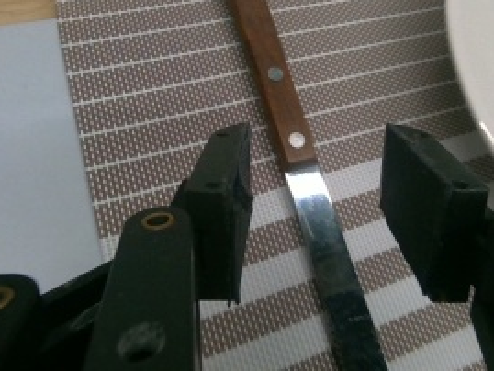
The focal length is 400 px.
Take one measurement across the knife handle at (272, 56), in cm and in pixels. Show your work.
Actual size ≈ 1.5 cm
Edges: (251, 64), (284, 53)
Size in the image = √((284 − 251)² + (64 − 53)²) = 35 px
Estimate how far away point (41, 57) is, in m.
0.153
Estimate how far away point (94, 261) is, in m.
0.129
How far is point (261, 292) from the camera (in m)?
0.135
